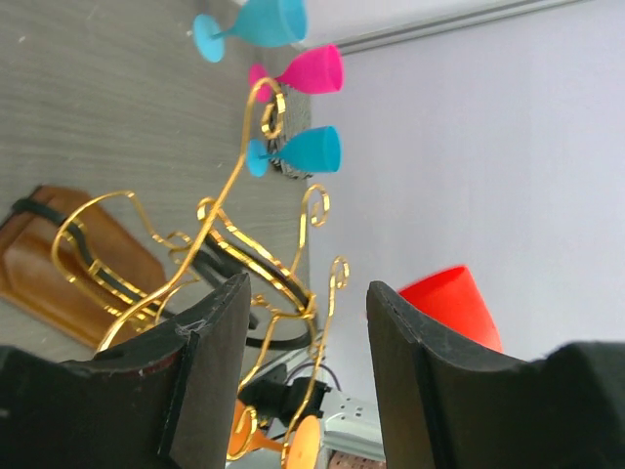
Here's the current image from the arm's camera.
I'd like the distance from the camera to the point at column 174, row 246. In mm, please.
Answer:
547
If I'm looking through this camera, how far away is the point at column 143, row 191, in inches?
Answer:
21
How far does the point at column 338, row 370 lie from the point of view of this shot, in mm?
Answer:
1018
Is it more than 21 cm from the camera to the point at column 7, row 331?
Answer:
Yes.
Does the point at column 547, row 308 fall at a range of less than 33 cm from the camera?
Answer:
No.
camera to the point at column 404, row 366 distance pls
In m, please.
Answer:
0.09
